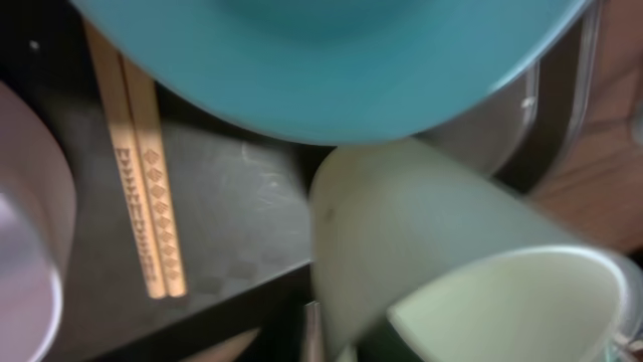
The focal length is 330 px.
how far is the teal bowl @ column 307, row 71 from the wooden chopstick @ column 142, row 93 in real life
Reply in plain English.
Around 5.3 cm.
